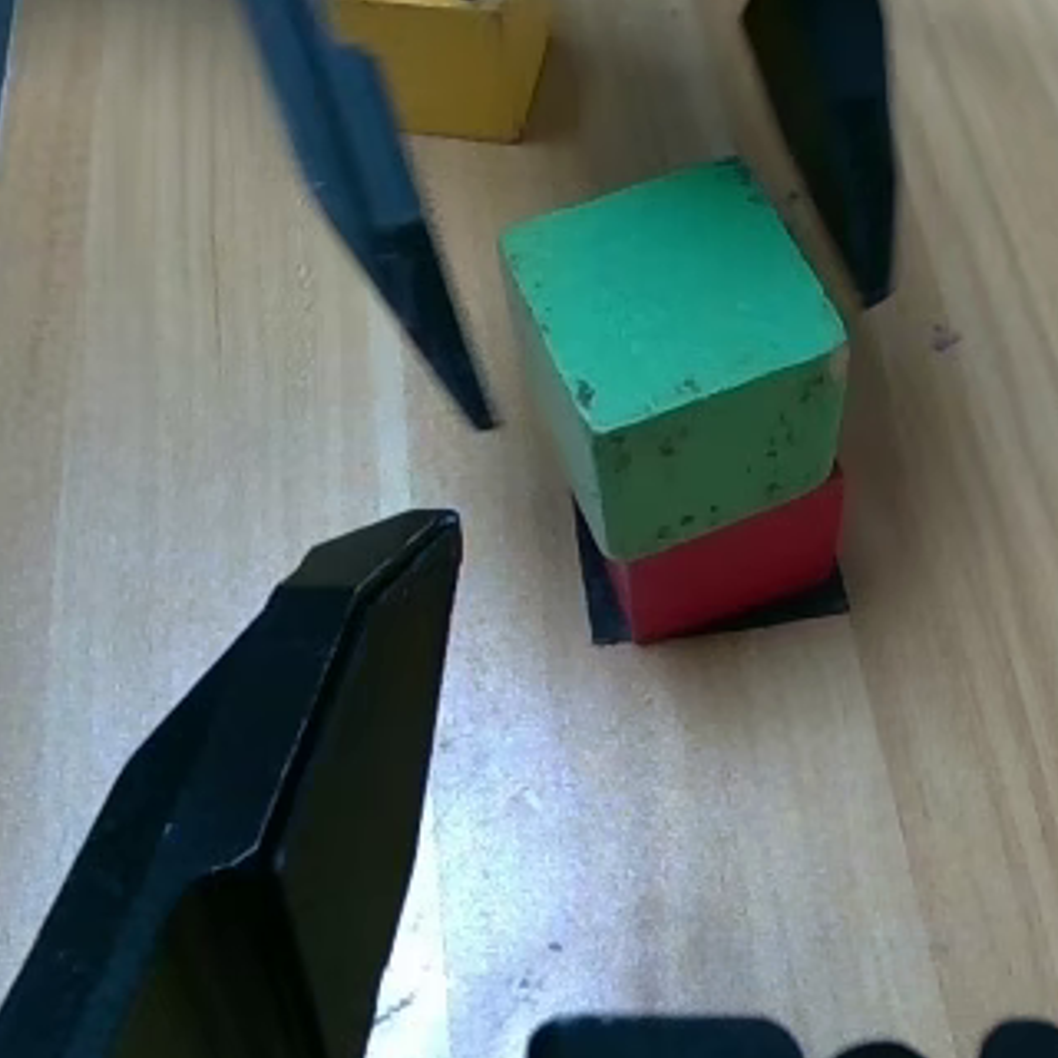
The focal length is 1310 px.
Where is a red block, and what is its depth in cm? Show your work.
Position in the image: (719, 560)
Endpoints: (624, 613), (840, 520)
Size in the image = sqrt((840 - 624)**2 + (613 - 520)**2) = 235 px
True size ~ 4.2 cm
Depth = focal length * true size / size in the image = 1310 * 4.2 / 235 = 23.4 cm
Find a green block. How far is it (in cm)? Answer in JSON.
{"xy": [672, 338], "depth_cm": 19.3}
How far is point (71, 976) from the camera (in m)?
0.071
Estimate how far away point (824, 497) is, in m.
0.226
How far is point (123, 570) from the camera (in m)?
0.253
